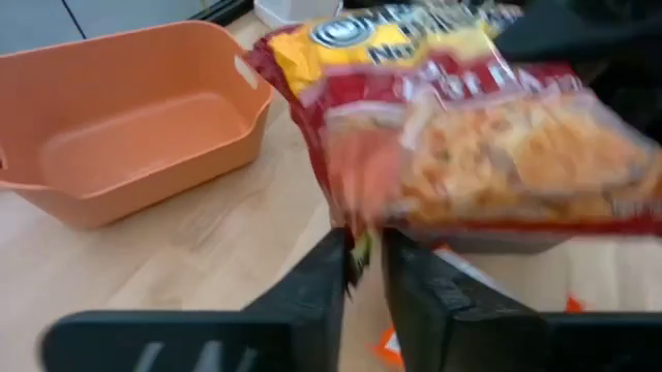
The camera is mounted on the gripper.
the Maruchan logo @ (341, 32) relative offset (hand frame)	left 0.7 cm, up 6.8 cm and forward 4.0 cm
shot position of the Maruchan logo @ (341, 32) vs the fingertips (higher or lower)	higher
